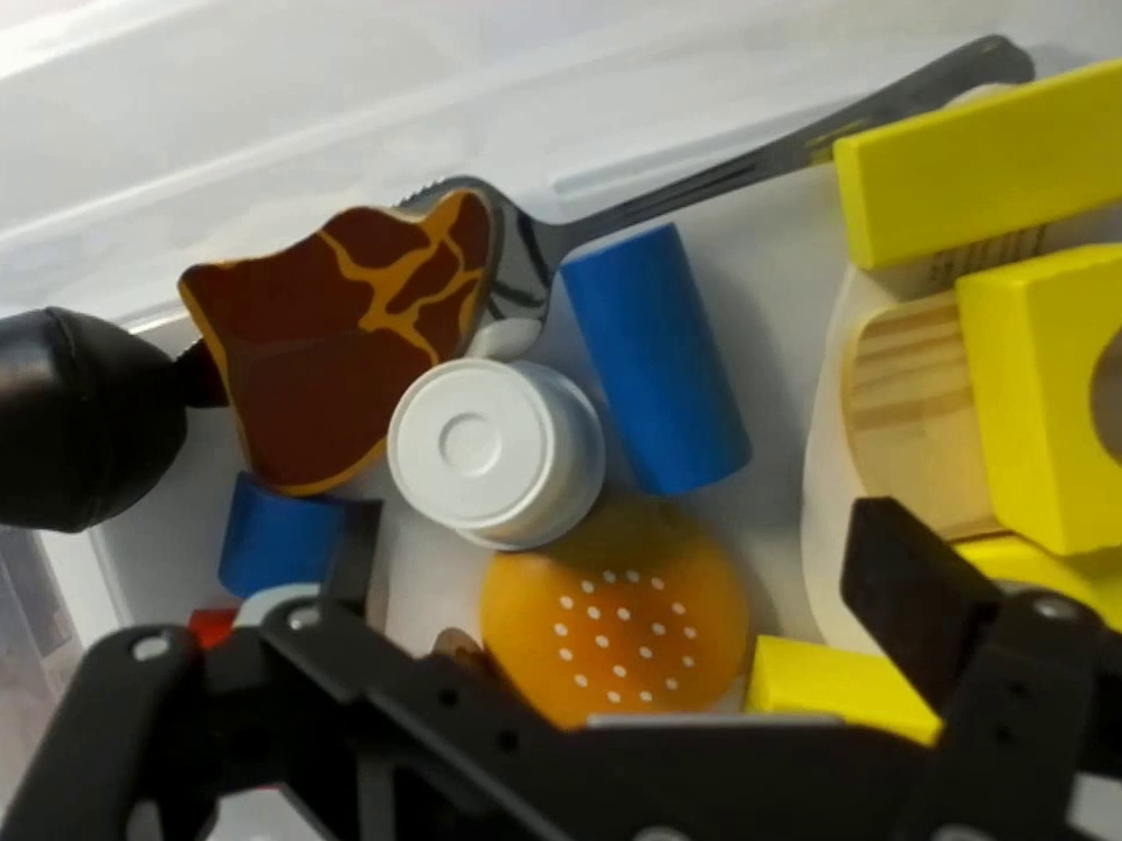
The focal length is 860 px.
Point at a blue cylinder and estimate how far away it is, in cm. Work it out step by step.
Position in the image: (657, 355)
Edges: (614, 243), (697, 488)
Span in pixels = √((697 − 614)² + (488 − 243)²) = 259 px
Real span ≈ 6.0 cm
Depth = focal length × real span / span in pixels = 860 × 6.0 / 259 = 19.9 cm
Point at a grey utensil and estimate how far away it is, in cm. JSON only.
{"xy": [760, 165], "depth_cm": 21.1}
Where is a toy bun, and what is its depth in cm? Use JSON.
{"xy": [608, 644], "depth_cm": 21.7}
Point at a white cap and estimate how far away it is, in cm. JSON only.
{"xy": [469, 445], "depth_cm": 18.6}
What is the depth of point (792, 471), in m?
0.223
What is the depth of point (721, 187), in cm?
21.2
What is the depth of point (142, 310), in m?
0.241
